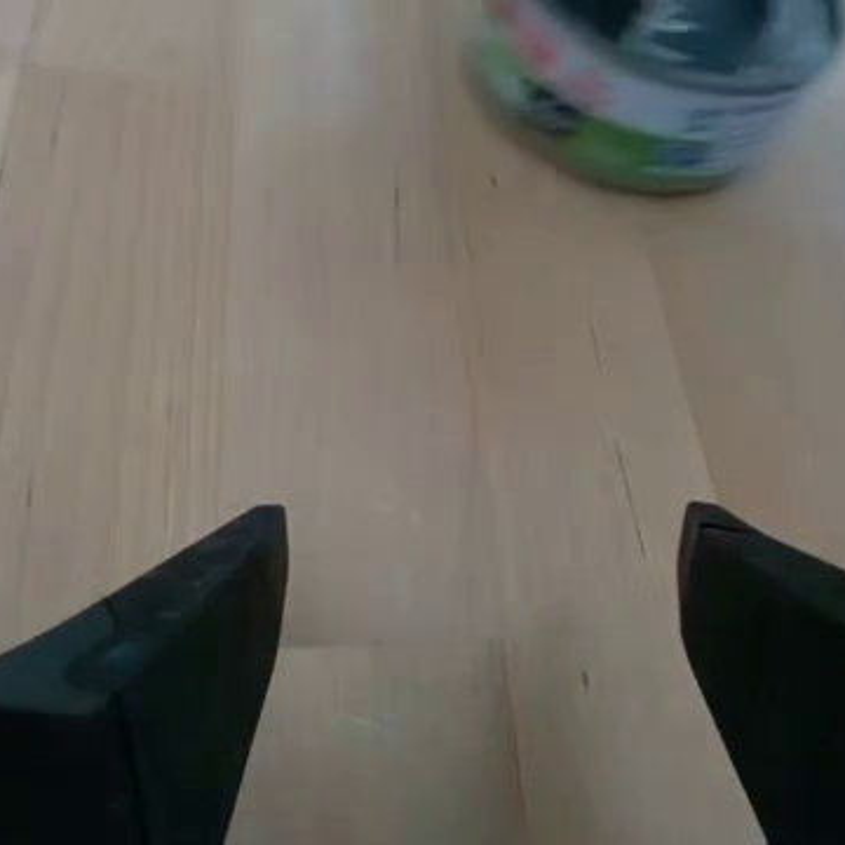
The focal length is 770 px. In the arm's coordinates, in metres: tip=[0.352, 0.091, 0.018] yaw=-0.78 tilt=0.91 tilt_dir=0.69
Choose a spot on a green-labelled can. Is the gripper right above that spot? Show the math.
Green-labelled can: pixel (660, 69)
Going straight down, the gripper lands at: (441, 609)
Error right in the picture ≈ 0.044 m
Error up in the picture ≈ 0.109 m
Picture right, in the arm's axes = (cos(yaw), sin(yaw)) = (cos(-0.78), sin(-0.78)) = (0.711, -0.703)
Picture up, in the arm's axes = (-sin(yaw), cos(yaw)) = (0.703, 0.711)
Move = error right × picture right + error up × picture up = 0.044 × (0.711, -0.703) + 0.109 × (0.703, 0.711) = (0.108, 0.047) m
New position = tip + move = (0.352, 0.091) + (0.108, 0.047) = (0.460, 0.138) m
Length of the move = √(0.108² + 0.047²) = 0.118 m
Lined up (within 0.02 m)? 0.118 ≥ 0.02, so no
